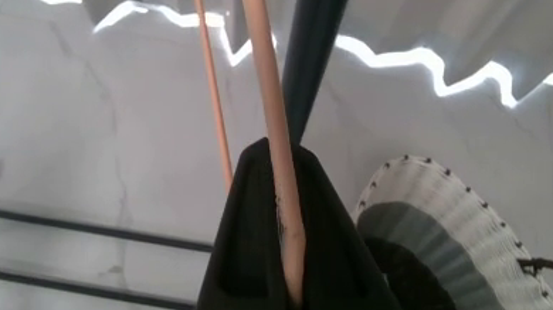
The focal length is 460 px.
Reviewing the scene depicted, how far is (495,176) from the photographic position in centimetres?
123.9

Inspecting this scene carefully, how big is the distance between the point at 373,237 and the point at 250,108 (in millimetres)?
482

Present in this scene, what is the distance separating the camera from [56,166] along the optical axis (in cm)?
114.2

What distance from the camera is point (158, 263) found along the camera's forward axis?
1.078 meters

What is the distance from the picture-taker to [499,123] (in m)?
1.295

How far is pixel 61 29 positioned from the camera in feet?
4.211

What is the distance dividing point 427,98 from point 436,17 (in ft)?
0.740

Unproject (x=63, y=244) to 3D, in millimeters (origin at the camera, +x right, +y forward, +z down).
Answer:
(-517, 1072, 216)

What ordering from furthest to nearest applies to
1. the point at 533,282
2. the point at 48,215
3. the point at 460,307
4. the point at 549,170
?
the point at 549,170 → the point at 48,215 → the point at 460,307 → the point at 533,282

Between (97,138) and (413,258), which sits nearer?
(413,258)

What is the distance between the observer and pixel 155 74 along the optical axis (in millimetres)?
1260

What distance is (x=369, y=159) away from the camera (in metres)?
1.228

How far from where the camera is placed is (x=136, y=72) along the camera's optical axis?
125.6cm

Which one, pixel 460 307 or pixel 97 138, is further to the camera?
pixel 97 138

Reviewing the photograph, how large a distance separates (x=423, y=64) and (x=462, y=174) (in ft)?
1.078

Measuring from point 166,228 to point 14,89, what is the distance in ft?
1.896

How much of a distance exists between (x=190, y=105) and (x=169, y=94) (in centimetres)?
6.8

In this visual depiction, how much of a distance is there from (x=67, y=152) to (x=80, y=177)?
3.17 inches

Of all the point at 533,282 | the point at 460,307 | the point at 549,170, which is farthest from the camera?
the point at 549,170

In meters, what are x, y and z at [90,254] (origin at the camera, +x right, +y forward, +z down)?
(-0.449, 1.070, 0.239)

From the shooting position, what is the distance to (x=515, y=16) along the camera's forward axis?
107.9 centimetres

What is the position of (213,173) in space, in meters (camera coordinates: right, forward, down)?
(-0.163, 1.174, 0.048)

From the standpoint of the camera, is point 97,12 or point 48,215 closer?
point 48,215
